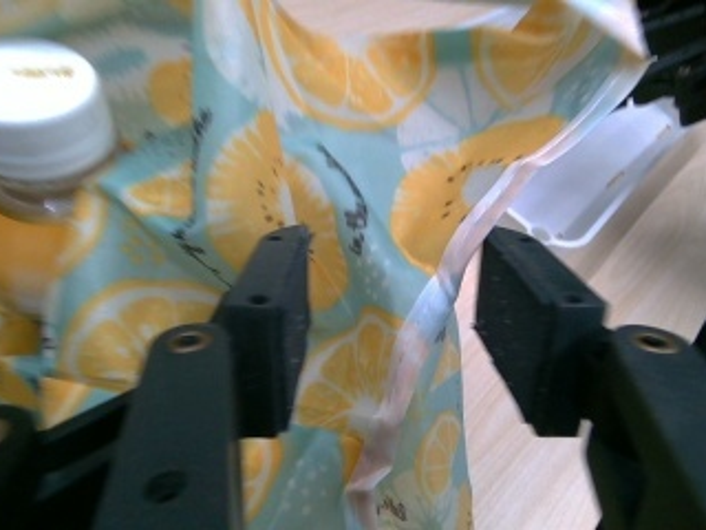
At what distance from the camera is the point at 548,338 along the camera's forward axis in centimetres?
7.8

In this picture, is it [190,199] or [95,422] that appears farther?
[190,199]

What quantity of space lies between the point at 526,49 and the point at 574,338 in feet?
0.359

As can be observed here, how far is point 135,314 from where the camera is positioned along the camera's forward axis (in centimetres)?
10.9

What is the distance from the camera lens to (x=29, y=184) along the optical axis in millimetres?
115

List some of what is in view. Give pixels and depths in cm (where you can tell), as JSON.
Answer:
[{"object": "cloth", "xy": [338, 166]}, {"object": "bottle", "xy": [23, 93], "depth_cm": 10.5}]

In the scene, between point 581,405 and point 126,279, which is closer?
point 581,405

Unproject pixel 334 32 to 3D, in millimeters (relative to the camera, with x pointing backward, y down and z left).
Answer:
(-459, -224, 18)

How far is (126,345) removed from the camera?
0.348 feet

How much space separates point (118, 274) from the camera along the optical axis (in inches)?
4.34

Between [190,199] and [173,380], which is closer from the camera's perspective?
[173,380]

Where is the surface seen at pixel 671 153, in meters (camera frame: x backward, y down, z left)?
(-0.445, -0.106, -0.303)

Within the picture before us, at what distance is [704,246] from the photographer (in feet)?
1.231

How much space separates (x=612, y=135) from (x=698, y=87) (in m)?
0.205

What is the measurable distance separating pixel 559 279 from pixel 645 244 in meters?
0.337

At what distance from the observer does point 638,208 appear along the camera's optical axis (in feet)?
1.271

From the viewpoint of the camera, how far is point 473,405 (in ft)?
0.854

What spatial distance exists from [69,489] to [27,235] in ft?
0.278
